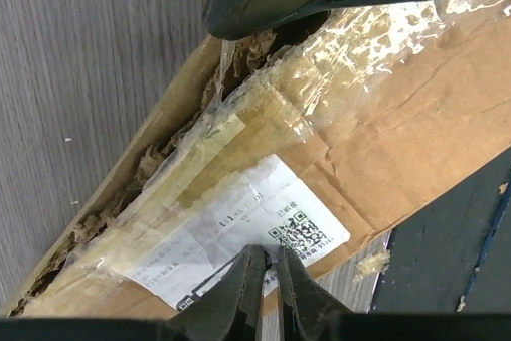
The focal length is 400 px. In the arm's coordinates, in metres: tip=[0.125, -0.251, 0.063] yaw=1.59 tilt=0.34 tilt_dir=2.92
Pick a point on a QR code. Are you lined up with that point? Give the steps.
QR code: at (297, 233)
Where the gripper would land: (259, 182)
Error right in the picture ≈ 0.009 m
Error up in the picture ≈ 0.013 m (measured parallel to the ground, though from here the point appears below the landing spot)
Picture right, in the arm's axes = (cos(yaw), sin(yaw)) = (cos(1.59), sin(1.59)) = (-0.019, 1.000)
Picture up, in the arm's axes = (-sin(yaw), cos(yaw)) = (-1.000, -0.019)
Move = error right × picture right + error up × picture up = 0.009 × (-0.019, 1.000) + 0.013 × (-1.000, -0.019) = (-0.013, 0.009) m
Goal = tip + move = (0.125, -0.251) + (-0.013, 0.009) = (0.112, -0.242) m
Length of the move = √((-0.013)² + 0.009²) = 0.016 m
Lined up (within 0.02 m)? 0.016 < 0.02, so yes
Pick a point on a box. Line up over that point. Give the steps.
Box: at (352, 125)
Where the gripper would land: (259, 182)
Error right in the picture ≈ 0.026 m
Error up in the picture ≈ 0.052 m
Picture right, in the arm's axes = (cos(yaw), sin(yaw)) = (cos(1.59), sin(1.59)) = (-0.019, 1.000)
Picture up, in the arm's axes = (-sin(yaw), cos(yaw)) = (-1.000, -0.019)
Move = error right × picture right + error up × picture up = 0.026 × (-0.019, 1.000) + 0.052 × (-1.000, -0.019) = (-0.052, 0.025) m
Goal = tip + move = (0.125, -0.251) + (-0.052, 0.025) = (0.073, -0.226) m
Length of the move = √((-0.052)² + 0.025²) = 0.058 m
Lined up before moving (within 0.02 m)? 0.058 ≥ 0.02, so no
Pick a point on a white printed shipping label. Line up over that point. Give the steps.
White printed shipping label: at (268, 208)
Where the gripper would land: (259, 182)
Error right in the picture ≈ -0.001 m
Error up in the picture ≈ 0.024 m (measured parallel to the ground, though from here the point appears below the landing spot)
Picture right, in the arm's axes = (cos(yaw), sin(yaw)) = (cos(1.59), sin(1.59)) = (-0.019, 1.000)
Picture up, in the arm's axes = (-sin(yaw), cos(yaw)) = (-1.000, -0.019)
Move = error right × picture right + error up × picture up = -0.001 × (-0.019, 1.000) + 0.024 × (-1.000, -0.019) = (-0.024, -0.001) m
Goal = tip + move = (0.125, -0.251) + (-0.024, -0.001) = (0.101, -0.252) m
Length of the move = √((-0.024)² + (-0.001)²) = 0.024 m
Lined up before moving (within 0.02 m)? 0.024 ≥ 0.02, so no
